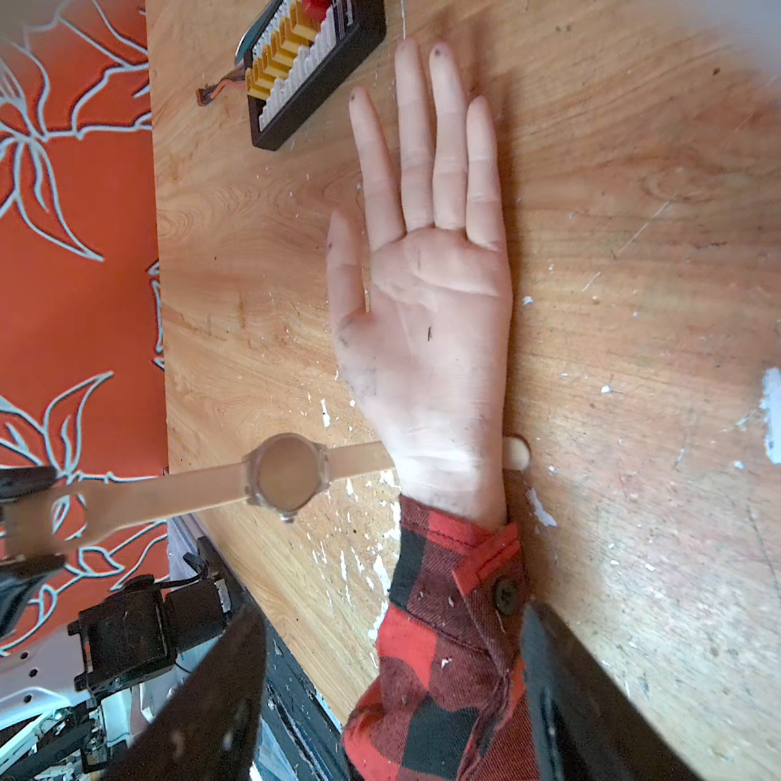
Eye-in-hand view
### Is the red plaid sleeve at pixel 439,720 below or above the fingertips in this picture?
The red plaid sleeve at pixel 439,720 appears below the fingertips in the picture.

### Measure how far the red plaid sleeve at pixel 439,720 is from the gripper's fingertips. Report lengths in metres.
0.121 metres in a straight line.

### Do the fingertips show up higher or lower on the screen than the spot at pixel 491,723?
The fingertips are higher in the photo.

